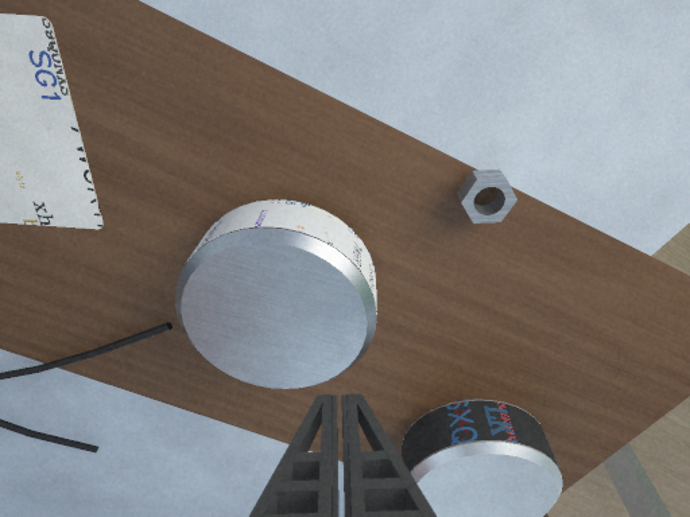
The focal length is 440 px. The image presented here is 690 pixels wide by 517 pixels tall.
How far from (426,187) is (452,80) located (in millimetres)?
43

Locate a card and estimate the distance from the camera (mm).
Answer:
(41, 132), 179 mm

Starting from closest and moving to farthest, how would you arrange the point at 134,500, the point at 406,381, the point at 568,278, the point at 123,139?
the point at 123,139 < the point at 568,278 < the point at 406,381 < the point at 134,500

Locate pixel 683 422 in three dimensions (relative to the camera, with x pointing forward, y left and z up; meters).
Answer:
(1.605, -1.243, -0.601)

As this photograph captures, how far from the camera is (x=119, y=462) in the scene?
29.6 centimetres

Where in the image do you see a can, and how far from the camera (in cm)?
(279, 295), 17.4 cm

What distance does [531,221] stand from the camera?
0.191m

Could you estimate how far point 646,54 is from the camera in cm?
15.5

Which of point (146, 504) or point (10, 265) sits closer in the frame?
point (10, 265)

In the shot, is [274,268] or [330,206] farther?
[330,206]

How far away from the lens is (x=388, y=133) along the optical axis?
174 millimetres

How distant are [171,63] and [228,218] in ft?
0.201

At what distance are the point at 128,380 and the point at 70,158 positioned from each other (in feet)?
0.436

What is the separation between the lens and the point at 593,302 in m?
0.211

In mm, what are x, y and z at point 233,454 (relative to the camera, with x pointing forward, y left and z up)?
(285, 73, -128)

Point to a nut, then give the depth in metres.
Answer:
[492, 208], 0.182 metres

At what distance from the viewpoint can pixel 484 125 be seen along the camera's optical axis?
0.171m

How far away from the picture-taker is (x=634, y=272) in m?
0.201

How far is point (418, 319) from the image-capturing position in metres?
0.221

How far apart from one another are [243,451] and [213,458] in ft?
0.073
